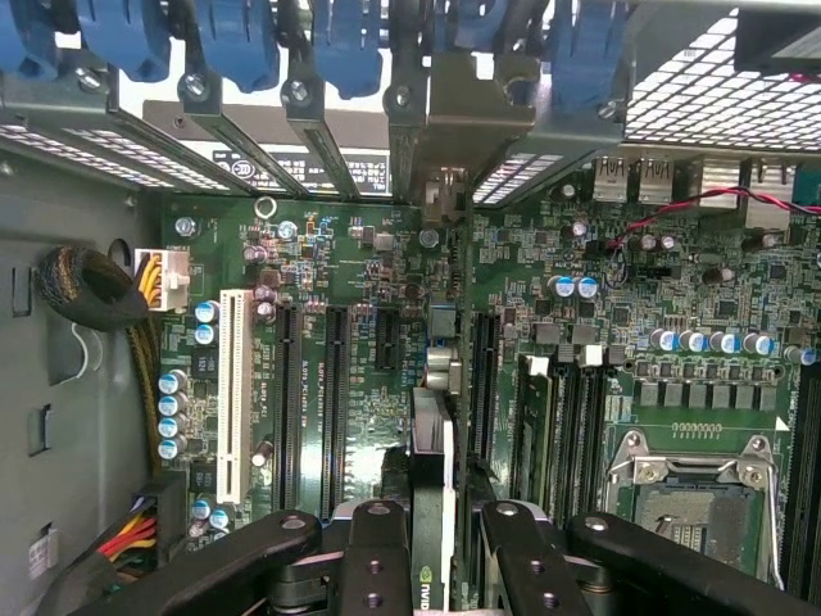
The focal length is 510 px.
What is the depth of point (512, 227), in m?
0.210
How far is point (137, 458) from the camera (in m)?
0.206
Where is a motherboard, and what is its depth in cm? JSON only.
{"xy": [617, 377], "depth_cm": 21.5}
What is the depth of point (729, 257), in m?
0.213
